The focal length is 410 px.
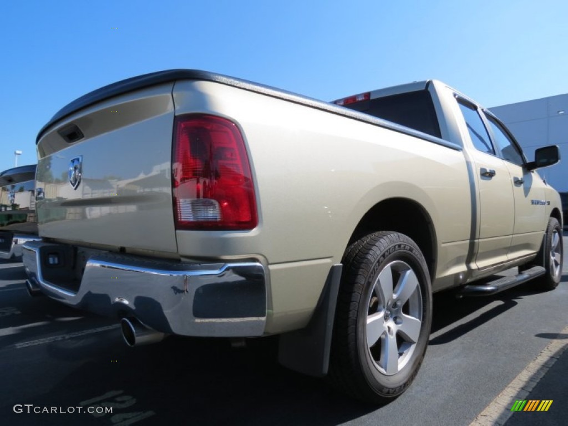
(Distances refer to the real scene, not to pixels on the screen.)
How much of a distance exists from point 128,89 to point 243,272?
102 centimetres

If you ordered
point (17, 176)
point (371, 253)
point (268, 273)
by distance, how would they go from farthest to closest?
point (17, 176) → point (371, 253) → point (268, 273)

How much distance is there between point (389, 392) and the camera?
7.00 ft

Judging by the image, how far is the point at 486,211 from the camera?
3188 mm

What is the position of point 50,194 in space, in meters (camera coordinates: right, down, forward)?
(-1.43, -0.11, 2.50)

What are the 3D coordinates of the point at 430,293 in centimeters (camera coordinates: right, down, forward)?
(88, 49, 247)

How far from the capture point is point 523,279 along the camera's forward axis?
359 cm

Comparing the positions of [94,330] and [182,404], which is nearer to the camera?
[182,404]

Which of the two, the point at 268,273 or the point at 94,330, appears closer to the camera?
the point at 268,273

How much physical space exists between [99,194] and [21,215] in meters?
2.78

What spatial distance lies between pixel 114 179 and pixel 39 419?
1.28 meters

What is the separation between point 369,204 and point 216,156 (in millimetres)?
875

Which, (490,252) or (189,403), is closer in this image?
(189,403)

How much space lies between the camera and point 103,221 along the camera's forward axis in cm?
201

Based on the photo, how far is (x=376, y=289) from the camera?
7.06ft

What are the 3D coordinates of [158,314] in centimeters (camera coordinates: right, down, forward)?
(-48, 39, 156)

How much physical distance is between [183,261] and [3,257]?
337 centimetres

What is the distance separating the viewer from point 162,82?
5.74ft

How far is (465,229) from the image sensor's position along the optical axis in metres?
2.92

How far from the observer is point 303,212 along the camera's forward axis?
175 cm

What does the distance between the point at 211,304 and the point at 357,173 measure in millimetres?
959

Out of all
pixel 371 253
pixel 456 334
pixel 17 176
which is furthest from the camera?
pixel 17 176

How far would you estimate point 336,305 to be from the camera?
1959mm
